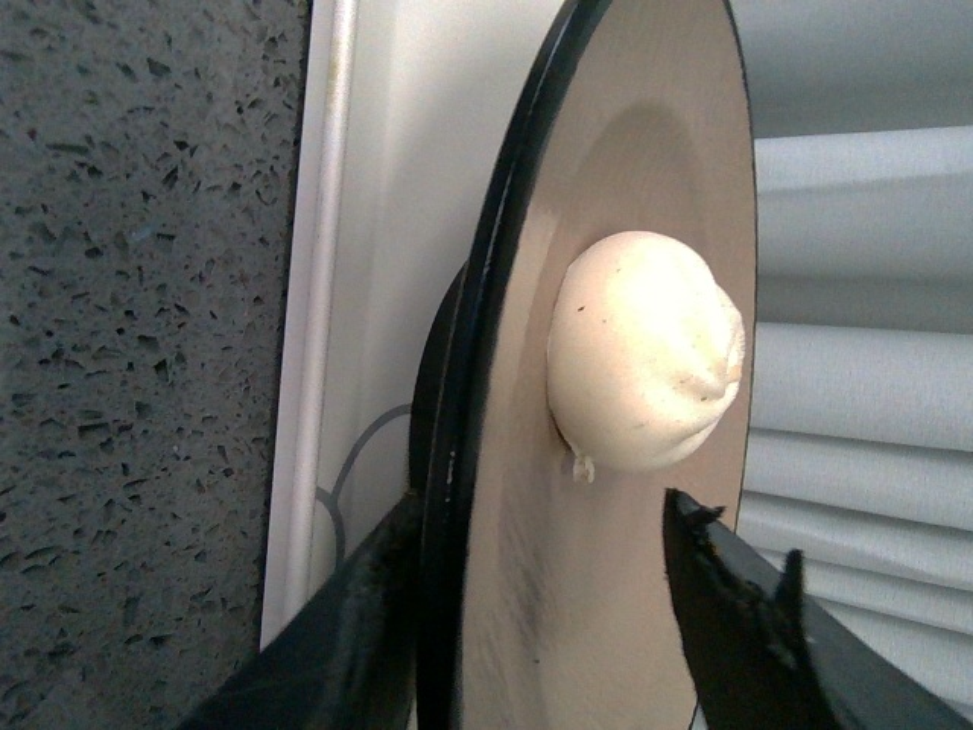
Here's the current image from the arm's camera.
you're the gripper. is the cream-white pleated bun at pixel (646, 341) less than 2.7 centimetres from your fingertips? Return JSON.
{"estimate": false}
